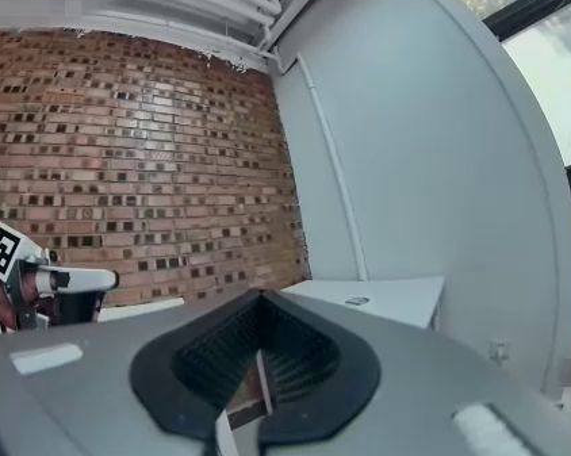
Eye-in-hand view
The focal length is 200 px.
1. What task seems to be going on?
No clear task is visible; the gripper is just facing a corner of the room and isn't clearly holding anything.
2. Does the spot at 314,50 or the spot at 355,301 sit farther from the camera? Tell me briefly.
The spot at 314,50 sits farther back.
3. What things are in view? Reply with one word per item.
Gripper, bricks, wall, pipes, table, outlet, window
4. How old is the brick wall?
Can't tell from the photo.
